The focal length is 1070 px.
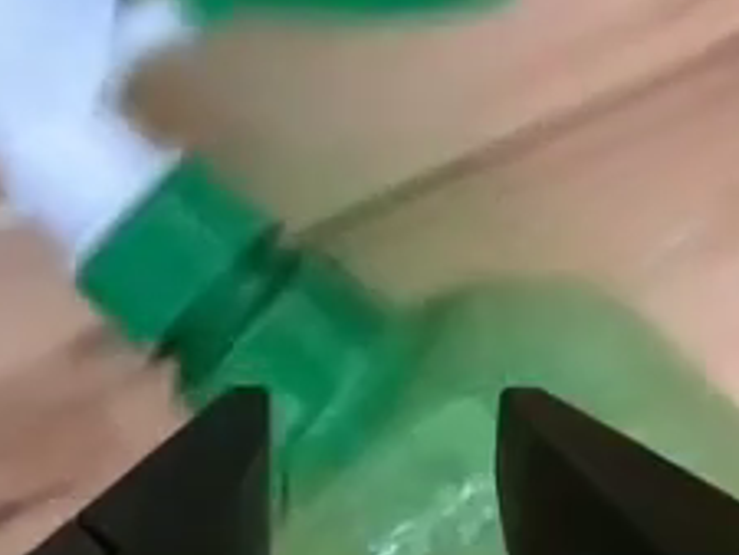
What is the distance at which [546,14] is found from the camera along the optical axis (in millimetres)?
184

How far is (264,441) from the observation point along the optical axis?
9.9 centimetres

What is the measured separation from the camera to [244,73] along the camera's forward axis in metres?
0.176

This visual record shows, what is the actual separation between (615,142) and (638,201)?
1.4 centimetres

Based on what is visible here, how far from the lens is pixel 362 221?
19.4 cm

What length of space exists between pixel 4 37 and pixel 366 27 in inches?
2.35

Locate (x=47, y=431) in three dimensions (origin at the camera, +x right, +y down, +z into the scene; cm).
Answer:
(-6.2, 2.9, 19.9)

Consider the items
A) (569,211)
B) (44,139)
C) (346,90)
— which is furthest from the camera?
(569,211)

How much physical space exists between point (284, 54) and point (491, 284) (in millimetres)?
62

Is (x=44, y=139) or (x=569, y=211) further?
(x=569, y=211)

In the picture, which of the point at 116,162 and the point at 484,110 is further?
the point at 484,110

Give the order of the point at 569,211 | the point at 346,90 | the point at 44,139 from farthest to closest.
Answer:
the point at 569,211, the point at 346,90, the point at 44,139

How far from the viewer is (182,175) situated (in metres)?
0.155

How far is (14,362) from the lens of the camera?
19.1 centimetres

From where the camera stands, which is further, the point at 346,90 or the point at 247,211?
the point at 346,90

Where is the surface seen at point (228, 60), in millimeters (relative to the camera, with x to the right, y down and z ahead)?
(-24, -36, 174)

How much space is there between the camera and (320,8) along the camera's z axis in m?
0.173

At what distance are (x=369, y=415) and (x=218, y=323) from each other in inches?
1.04

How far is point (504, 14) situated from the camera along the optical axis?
18.2 centimetres

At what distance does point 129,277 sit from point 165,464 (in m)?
0.073

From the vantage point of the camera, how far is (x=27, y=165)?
0.501 ft

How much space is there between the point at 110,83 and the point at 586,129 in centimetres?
8.9

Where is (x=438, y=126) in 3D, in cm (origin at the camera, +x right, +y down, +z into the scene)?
(1.2, -2.7, 18.9)
